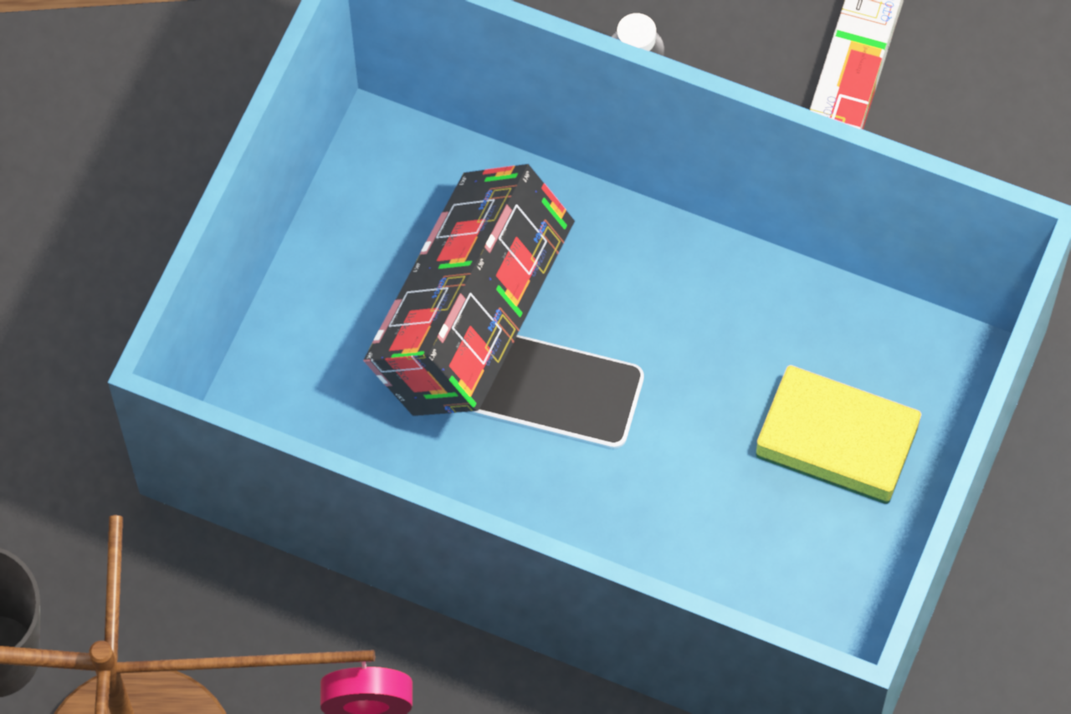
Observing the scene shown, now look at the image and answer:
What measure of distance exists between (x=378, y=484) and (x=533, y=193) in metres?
0.342

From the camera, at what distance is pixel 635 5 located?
3.065 metres

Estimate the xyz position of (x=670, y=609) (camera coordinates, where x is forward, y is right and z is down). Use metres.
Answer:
(2.637, 0.095, 0.178)

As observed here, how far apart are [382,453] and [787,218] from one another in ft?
1.199

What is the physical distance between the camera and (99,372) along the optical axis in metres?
2.938

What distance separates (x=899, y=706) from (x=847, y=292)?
1.128 ft

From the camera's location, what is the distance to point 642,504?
2.887 m

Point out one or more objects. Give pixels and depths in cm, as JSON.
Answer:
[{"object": "sponge", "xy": [837, 434], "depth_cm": 287.6}, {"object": "phone", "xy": [565, 393], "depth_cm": 291.6}]

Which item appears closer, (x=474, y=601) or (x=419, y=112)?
(x=474, y=601)

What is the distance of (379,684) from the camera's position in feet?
8.533

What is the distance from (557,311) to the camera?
116.26 inches

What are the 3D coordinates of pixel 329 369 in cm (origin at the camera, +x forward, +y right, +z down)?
(293.5, -16.2, 1.0)

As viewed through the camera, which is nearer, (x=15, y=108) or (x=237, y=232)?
(x=237, y=232)

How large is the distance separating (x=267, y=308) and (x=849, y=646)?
0.532m

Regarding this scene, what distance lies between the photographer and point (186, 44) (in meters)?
3.054

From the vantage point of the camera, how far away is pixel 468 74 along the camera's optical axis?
2929mm

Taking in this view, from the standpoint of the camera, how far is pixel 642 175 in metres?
2.963
